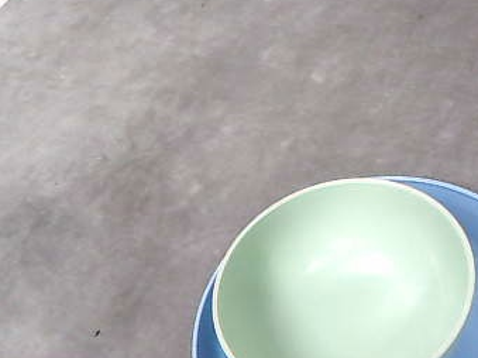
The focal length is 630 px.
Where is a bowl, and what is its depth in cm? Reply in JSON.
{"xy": [343, 291], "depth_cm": 38.9}
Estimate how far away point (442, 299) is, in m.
0.35
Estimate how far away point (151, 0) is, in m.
0.69
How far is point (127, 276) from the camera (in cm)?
47.5
